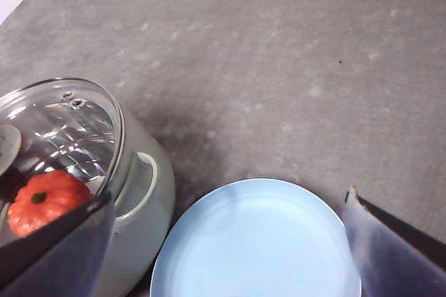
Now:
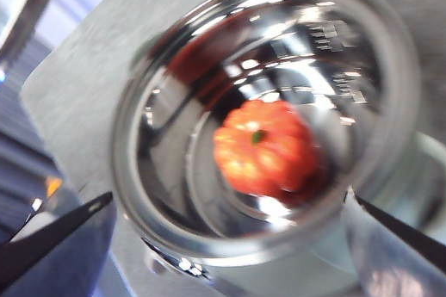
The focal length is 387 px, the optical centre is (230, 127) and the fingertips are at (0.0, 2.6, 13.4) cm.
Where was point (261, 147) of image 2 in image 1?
[43, 204]
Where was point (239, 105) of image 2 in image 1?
[25, 184]
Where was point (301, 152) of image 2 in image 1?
[75, 197]
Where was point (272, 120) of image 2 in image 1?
[49, 183]
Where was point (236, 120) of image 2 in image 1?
[22, 194]
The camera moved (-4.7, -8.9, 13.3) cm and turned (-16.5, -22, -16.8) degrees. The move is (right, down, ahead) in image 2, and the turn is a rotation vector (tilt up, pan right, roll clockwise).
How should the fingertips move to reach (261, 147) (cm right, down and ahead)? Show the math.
In image 1: (43, 204)
Lens distortion: small
Corrected for the turn = (43, 204) rotated by (16.5, 22, 16.8) degrees = (206, 59)
Shift in y = 59 - 147 = -88 px
Pixels from centre = 59 - 127 = -68 px
Depth = (focal length × move down - pixels from centre × move ahead) / shift = (387 × (-8.9) - (-68) × 13.3) / (-88) = (-3444.3 - (-904.4)) / (-88) = -2539.9 / (-88) = 28.9 cm
Right of the camera = (x - centre x) × depth / focal length = (261 - 230) × 28.9 / 387 = 2.3 cm
Down from the camera = (y - centre y) × depth / focal length = (147 - 127) × 28.9 / 387 = 1.5 cm
Offset = (right, down, depth) - fingertips = (2.3, 1.5, 28.9) - (0.0, 2.6, 13.4) = (2.3, -1.1, 15.5) cm
Between the fingers? no
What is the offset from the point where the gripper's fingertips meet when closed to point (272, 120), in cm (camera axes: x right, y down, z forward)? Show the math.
In image 1: (49, 183)
Lens distortion: small
Corrected for the turn = (49, 183) rotated by (16.5, 22, 16.8) degrees = (215, 41)
Shift in y = 41 - 120 = -79 px
Pixels from centre = 41 - 127 = -86 px
Depth = (focal length × move down - pixels from centre × move ahead) / shift = (387 × (-8.9) - (-86) × 13.3) / (-79) = (-3444.3 - (-1143.8)) / (-79) = -2300.5 / (-79) = 29.1 cm
Right of the camera = (x - centre x) × depth / focal length = (272 - 230) × 29.1 / 387 = 3.2 cm
Down from the camera = (y - centre y) × depth / focal length = (120 - 127) × 29.1 / 387 = -0.5 cm
Offset = (right, down, depth) - fingertips = (3.2, -0.5, 29.1) - (0.0, 2.6, 13.4) = (3.2, -3.1, 15.7) cm
Between the fingers? no
